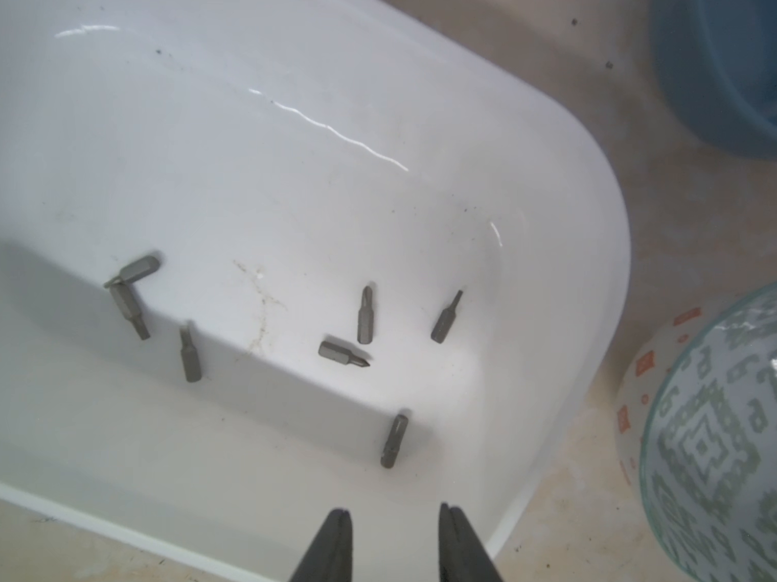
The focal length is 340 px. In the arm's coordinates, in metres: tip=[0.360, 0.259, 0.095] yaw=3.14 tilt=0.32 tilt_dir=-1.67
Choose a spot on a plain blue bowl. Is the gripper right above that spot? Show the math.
Plain blue bowl: pixel (735, 51)
Where the gripper would land: (403, 401)
Gap right in the image ≈ 0.145 m
Gap up in the image ≈ 0.149 m
Image right, in the arm's axes = (cos(yaw), sin(yaw)) = (cos(3.14), sin(3.14)) = (-1.000, 0.002)
Image up, in the arm's axes = (-sin(yaw), cos(yaw)) = (-0.002, -1.000)
Move = gap right × image right + gap up × image up = 0.145 × (-1.000, 0.002) + 0.149 × (-0.002, -1.000) = (-0.145, -0.149) m
New position = tip + move = (0.360, 0.259) + (-0.145, -0.149) = (0.215, 0.110) m
Distance to move = √((-0.145)² + (-0.149)²) = 0.208 m
Lined up (within 0.02 m)? 0.208 ≥ 0.02, so no
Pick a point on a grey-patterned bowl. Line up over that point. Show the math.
Grey-patterned bowl: pixel (766, 468)
Where the gripper would land: (403, 401)
Gap right in the image ≈ 0.172 m
Gap up in the image ≈ -0.026 m
Image right, in the arm's axes = (cos(yaw), sin(yaw)) = (cos(3.14), sin(3.14)) = (-1.000, 0.002)
Image up, in the arm's axes = (-sin(yaw), cos(yaw)) = (-0.002, -1.000)
Move = gap right × image right + gap up × image up = 0.172 × (-1.000, 0.002) + (-0.026) × (-0.002, -1.000) = (-0.172, 0.026) m
New position = tip + move = (0.360, 0.259) + (-0.172, 0.026) = (0.188, 0.285) m
Distance to move = √((-0.172)² + 0.026²) = 0.174 m
Lined up before the move (within 0.02 m)? 0.174 ≥ 0.02, so no
